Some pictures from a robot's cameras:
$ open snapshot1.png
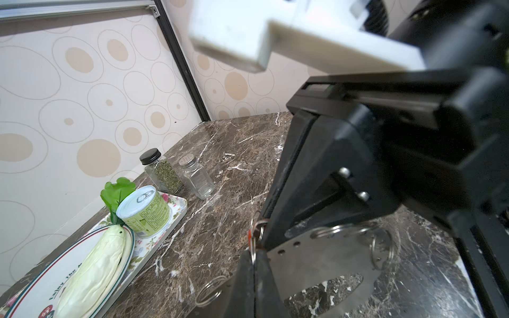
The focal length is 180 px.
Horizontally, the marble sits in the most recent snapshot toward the right.
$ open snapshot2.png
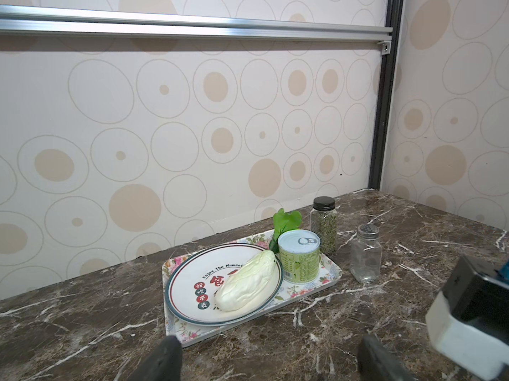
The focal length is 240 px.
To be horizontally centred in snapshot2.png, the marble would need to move right.
